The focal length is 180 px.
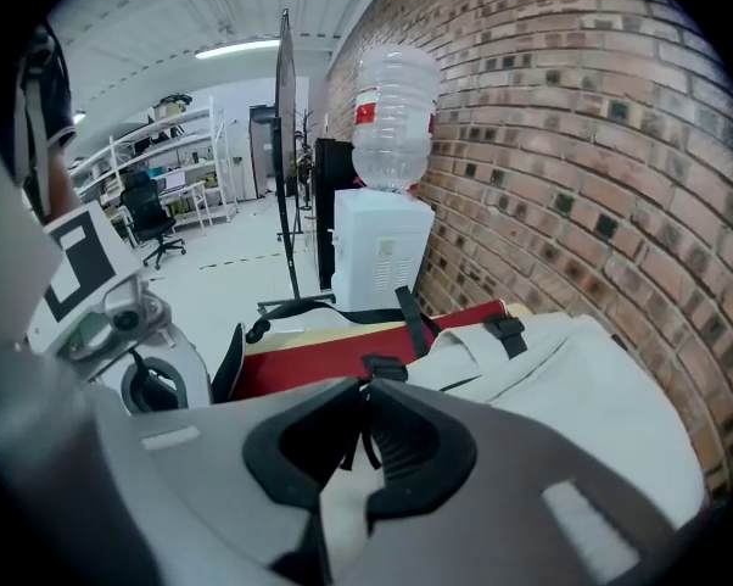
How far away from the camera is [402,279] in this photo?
690 mm

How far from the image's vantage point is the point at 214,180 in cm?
219.4

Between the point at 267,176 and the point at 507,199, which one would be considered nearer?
the point at 507,199

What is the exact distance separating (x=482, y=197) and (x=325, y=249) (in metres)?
0.955

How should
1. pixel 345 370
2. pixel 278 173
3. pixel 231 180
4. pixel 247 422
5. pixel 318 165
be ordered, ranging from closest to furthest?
pixel 247 422 → pixel 345 370 → pixel 278 173 → pixel 318 165 → pixel 231 180

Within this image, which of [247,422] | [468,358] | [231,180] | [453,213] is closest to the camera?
[247,422]

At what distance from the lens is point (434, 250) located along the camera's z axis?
2.435 ft

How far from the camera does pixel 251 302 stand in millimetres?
1294

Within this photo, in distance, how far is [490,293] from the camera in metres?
0.513

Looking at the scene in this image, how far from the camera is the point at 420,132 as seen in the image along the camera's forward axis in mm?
408

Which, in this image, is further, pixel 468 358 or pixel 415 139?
pixel 415 139

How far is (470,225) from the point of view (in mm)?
538

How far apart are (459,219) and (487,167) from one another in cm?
19.7

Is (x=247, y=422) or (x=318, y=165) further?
(x=318, y=165)

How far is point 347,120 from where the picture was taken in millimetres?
1438

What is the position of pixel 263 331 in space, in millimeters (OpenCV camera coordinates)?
(-135, 51, 221)

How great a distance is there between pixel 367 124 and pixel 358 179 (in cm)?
18.2

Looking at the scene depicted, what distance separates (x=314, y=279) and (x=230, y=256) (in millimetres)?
1146

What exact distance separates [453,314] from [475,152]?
0.522 m

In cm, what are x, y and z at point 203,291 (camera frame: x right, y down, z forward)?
(-145.6, -0.8, 134.0)

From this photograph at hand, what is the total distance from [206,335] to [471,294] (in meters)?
1.586

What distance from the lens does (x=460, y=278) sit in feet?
2.054

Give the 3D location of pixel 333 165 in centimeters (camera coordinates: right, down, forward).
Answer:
(-18.5, -70.1, 88.1)
